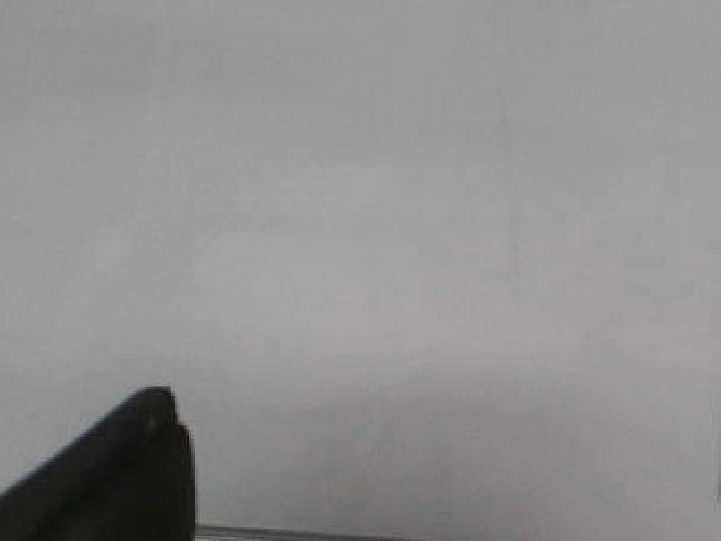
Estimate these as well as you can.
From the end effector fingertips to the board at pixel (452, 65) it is 18.2 centimetres.
